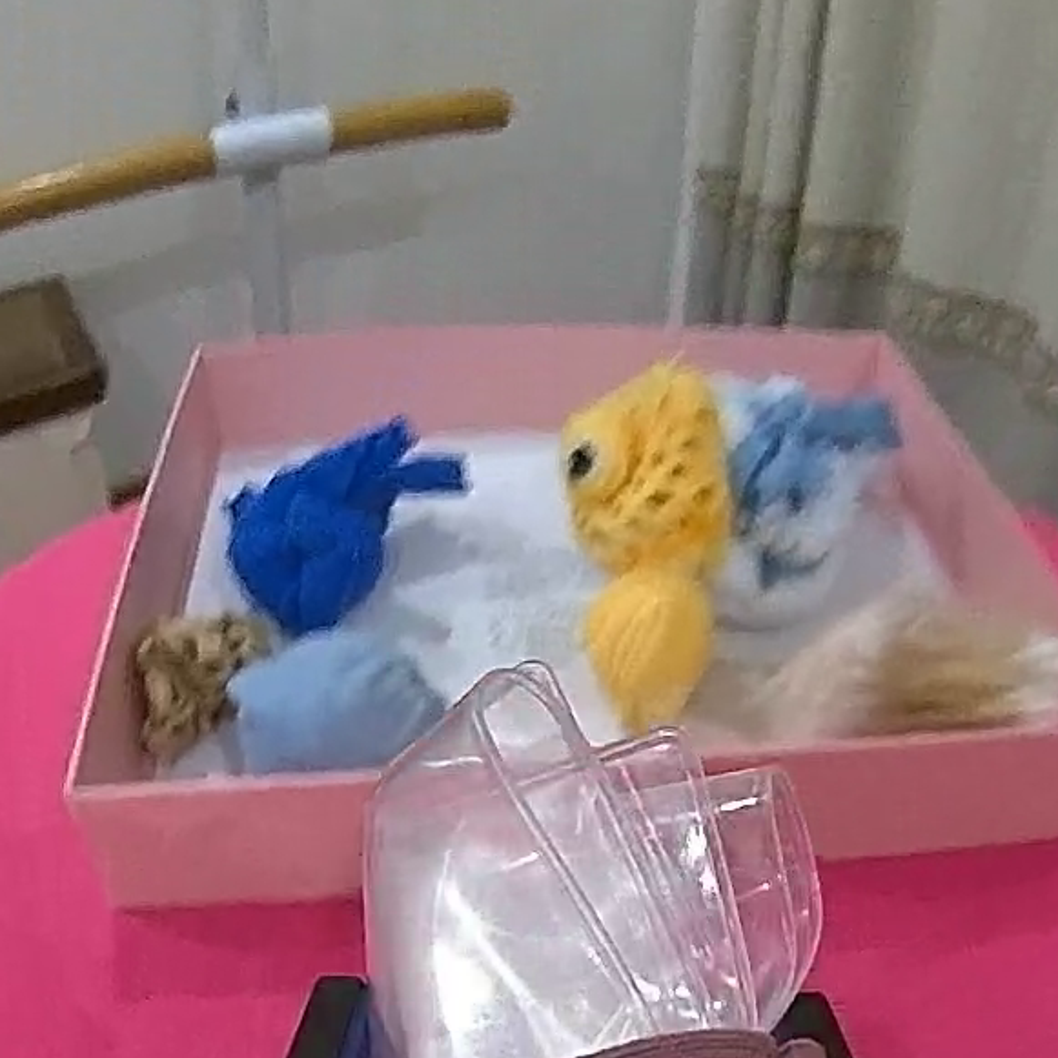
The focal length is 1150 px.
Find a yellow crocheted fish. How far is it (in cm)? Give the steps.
Location: (647, 472)
Edge pixels: (588, 554), (727, 537)
Span in the image = sqrt((727 - 588)^2 + (554 - 537)^2) = 140 px
Real span: about 4.1 cm
Depth = focal length * real span / span in the image = 1150 * 4.1 / 140 = 33.7 cm
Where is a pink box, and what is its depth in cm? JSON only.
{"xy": [172, 842], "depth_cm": 27.6}
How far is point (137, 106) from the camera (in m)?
1.119
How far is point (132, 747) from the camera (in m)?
0.308
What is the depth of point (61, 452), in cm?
116.3
